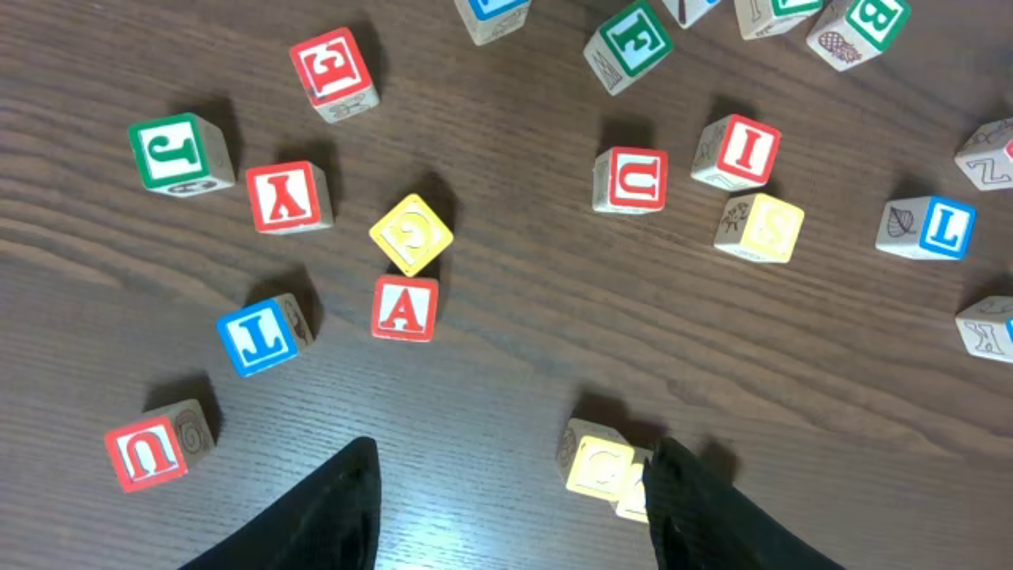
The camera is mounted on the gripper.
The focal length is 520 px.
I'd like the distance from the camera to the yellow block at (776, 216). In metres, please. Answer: Approx. 0.27m.
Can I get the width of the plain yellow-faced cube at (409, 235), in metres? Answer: Approx. 0.03m.
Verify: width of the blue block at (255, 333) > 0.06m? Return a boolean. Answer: False
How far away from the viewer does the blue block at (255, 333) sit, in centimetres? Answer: Approx. 24cm.
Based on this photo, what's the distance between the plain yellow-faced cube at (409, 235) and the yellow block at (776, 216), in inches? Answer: Approx. 8in.
